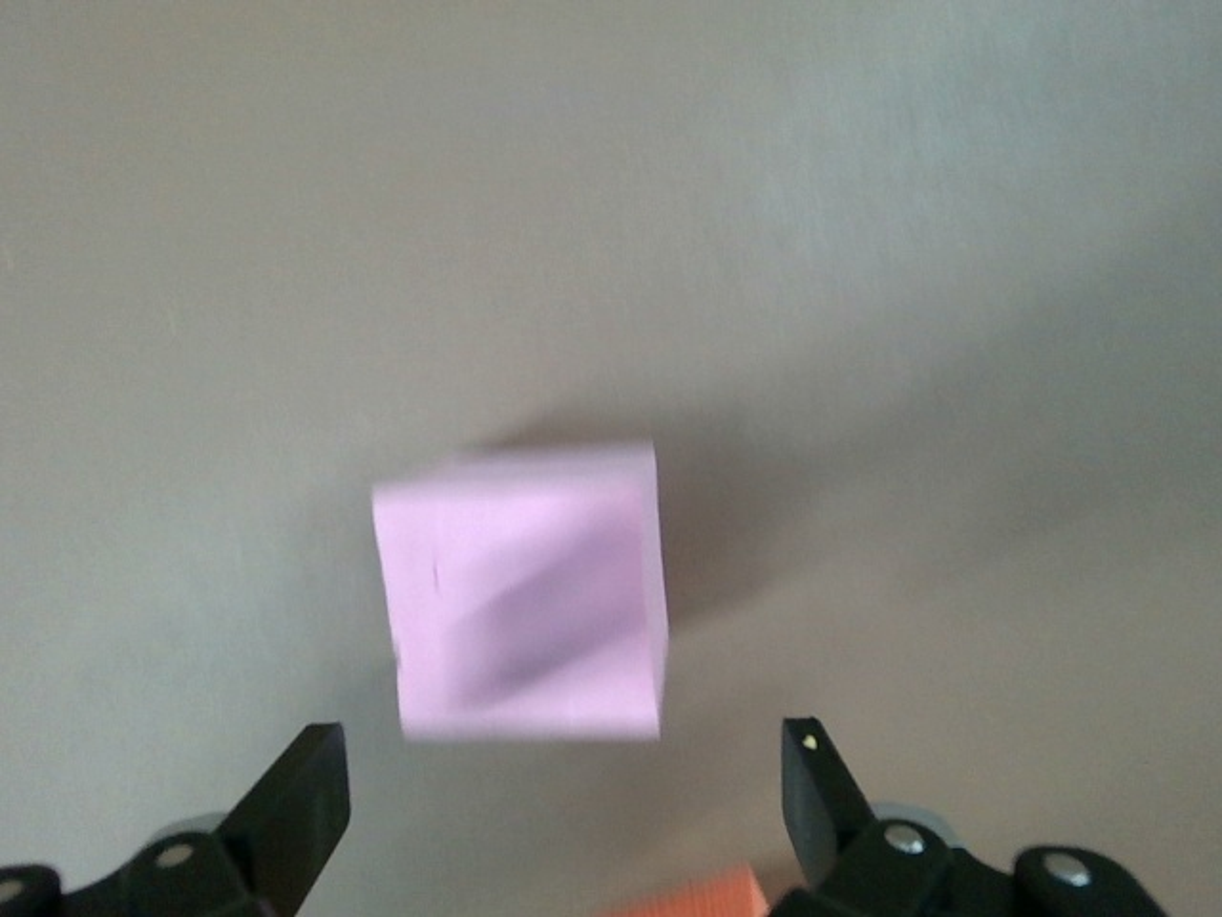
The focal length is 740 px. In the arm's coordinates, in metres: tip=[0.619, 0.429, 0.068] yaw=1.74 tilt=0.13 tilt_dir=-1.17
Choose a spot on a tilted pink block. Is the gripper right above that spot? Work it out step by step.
Tilted pink block: pixel (526, 595)
Spot straight below the gripper: (575, 707)
Gap right in the picture: about -0.011 m
Gap up in the picture: about 0.027 m
Picture right, in the arm's axes = (cos(yaw), sin(yaw)) = (cos(1.74), sin(1.74)) = (-0.168, 0.986)
Picture up, in the arm's axes = (-sin(yaw), cos(yaw)) = (-0.986, -0.168)
Move = gap right * picture right + gap up * picture up = -0.011 * (-0.168, 0.986) + 0.027 * (-0.986, -0.168) = (-0.025, -0.015) m
Goal = tip + move = (0.619, 0.429) + (-0.025, -0.015) = (0.594, 0.414) m
Length of the move = sqrt((-0.025)^2 + (-0.015)^2) = 0.029 m
Lined up (within 0.02 m)? 0.029 >= 0.02, so no
